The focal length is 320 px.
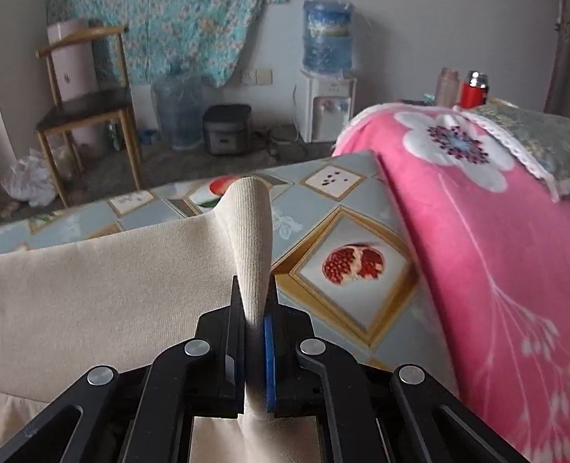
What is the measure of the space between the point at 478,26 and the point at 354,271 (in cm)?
207.1

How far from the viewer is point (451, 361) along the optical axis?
0.238 m

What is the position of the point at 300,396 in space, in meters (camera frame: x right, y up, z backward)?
(0.004, -0.040, -0.069)

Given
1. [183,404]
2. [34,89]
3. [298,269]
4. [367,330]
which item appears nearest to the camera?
[183,404]

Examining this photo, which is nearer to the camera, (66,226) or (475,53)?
(66,226)

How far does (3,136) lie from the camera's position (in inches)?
39.46

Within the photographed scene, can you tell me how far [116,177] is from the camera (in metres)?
1.488

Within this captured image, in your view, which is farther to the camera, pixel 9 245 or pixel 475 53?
pixel 475 53

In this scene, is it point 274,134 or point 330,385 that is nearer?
point 330,385

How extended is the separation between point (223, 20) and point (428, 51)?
1.207m

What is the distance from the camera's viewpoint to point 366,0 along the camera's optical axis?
133.2cm

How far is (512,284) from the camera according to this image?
24.8 cm

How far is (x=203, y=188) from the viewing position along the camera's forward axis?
419 millimetres

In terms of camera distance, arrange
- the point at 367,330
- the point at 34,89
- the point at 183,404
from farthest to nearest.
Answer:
1. the point at 34,89
2. the point at 367,330
3. the point at 183,404

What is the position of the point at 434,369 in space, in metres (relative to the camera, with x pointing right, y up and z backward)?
(0.121, -0.111, -0.216)

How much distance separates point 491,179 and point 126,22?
1679mm

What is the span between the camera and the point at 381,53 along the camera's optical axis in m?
1.554

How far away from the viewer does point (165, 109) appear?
1439 mm

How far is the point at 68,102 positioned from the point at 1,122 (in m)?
0.405

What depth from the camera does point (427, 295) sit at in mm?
270

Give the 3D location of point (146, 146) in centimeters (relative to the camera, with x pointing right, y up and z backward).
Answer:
(-75.2, 45.8, -156.8)

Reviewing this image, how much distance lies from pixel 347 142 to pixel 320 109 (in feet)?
3.642

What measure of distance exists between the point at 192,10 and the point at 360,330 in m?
1.609
